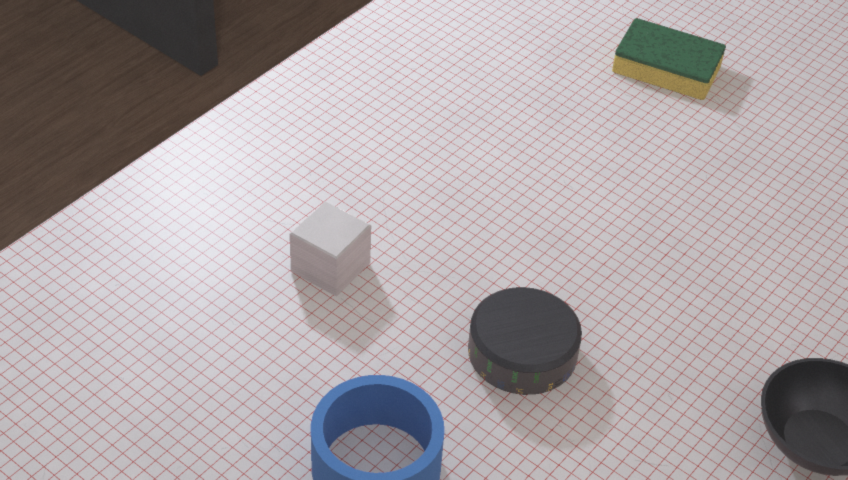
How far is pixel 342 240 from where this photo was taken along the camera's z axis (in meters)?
1.10

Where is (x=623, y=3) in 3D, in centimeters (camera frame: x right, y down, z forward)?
(20.1, -23.8, 141.2)

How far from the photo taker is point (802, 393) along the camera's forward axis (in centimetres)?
105.6

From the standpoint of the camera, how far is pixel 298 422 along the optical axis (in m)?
1.03

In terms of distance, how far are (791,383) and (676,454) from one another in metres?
0.11

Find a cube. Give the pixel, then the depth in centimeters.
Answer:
(330,248), 109.2 centimeters

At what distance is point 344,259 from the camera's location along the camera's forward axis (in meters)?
1.10

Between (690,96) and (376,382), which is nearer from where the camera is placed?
(376,382)

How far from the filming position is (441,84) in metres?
1.31

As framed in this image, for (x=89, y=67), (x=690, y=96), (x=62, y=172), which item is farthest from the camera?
(x=89, y=67)

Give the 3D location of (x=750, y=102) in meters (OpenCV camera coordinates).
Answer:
(0.306, -0.129, 1.313)

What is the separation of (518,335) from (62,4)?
5.658 feet

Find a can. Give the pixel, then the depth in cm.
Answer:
[524, 340], 105.1 cm

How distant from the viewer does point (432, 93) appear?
1.30 m

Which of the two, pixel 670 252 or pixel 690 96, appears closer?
pixel 670 252

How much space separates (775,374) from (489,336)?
8.40 inches

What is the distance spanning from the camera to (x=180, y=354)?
1.07 meters

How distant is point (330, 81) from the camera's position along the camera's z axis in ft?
4.28

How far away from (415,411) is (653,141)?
40.0 centimetres
